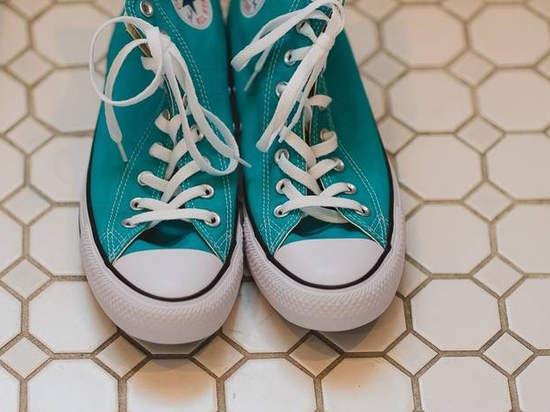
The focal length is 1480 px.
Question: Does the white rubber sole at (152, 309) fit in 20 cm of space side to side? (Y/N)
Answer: Y

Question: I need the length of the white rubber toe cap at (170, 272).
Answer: At full length, the white rubber toe cap at (170, 272) measures close to 6.4 cm.

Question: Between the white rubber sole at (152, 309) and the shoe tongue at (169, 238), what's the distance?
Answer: The distance separating the white rubber sole at (152, 309) and the shoe tongue at (169, 238) is roughly 5.2 cm.

